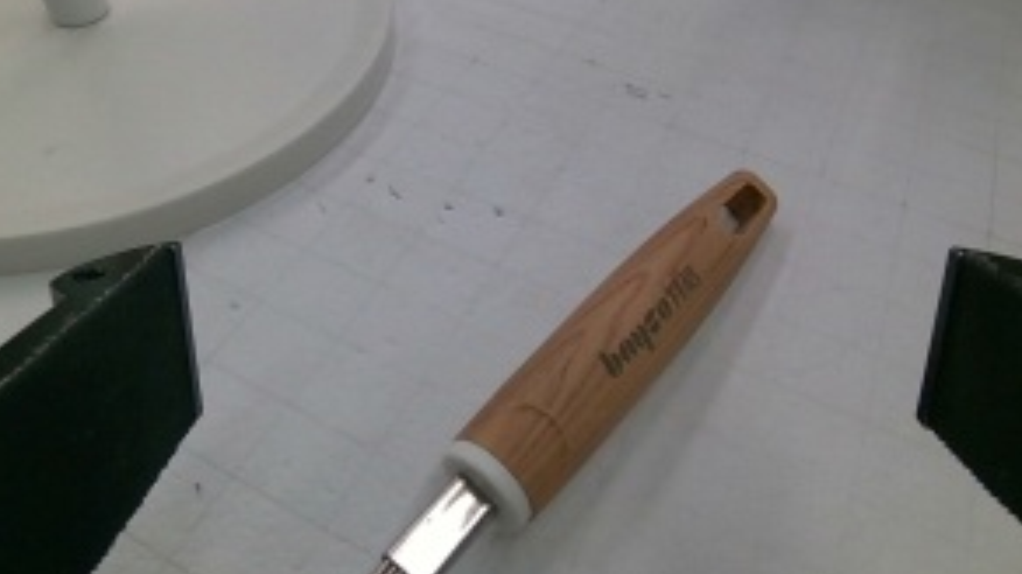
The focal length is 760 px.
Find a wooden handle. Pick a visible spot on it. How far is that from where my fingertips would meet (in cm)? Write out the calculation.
Where the fingertips would meet: pixel (548, 285), depth ≈ 11.4 cm
Wooden handle: pixel (582, 379), depth ≈ 15.5 cm
Ahead = object depth - fingertip depth = 15.5 - 11.4 = 4.1 cm
Right of the fingertips ≈ 1.1 cm
Down from the fingertips ≈ 2.2 cm
Total distance = √(ahead² + right² + down²) = √(4.1² + 1.1² + 2.2²) = 4.8 cm
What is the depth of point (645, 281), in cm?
17.6
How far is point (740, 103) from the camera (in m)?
0.256
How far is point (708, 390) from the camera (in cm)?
18.1
